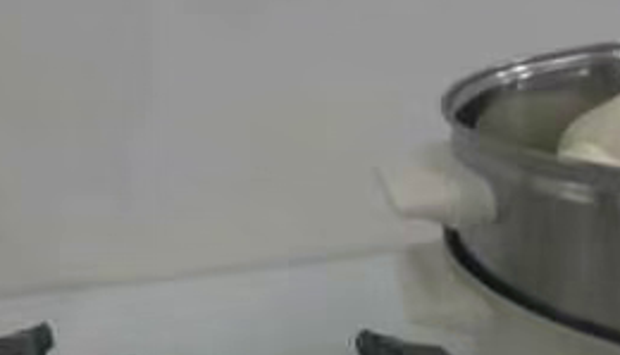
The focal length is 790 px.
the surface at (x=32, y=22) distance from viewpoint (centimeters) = 68
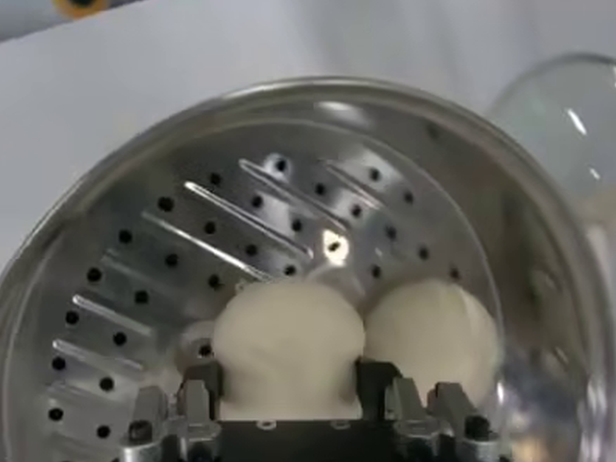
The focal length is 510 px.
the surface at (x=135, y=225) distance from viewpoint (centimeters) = 24
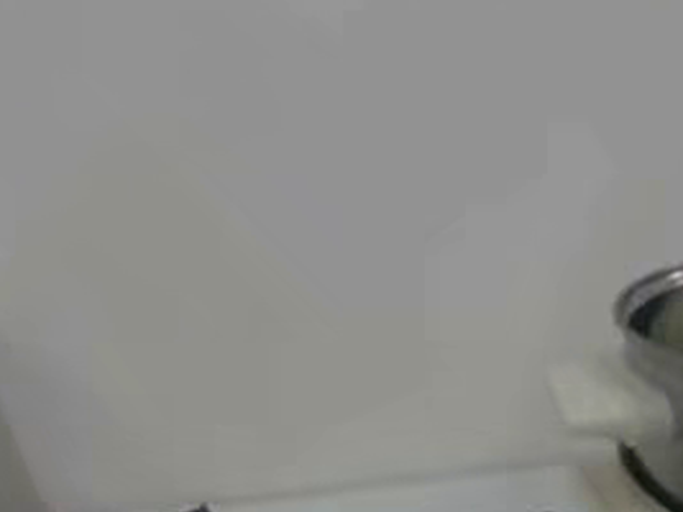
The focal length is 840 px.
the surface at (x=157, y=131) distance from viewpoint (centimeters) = 71
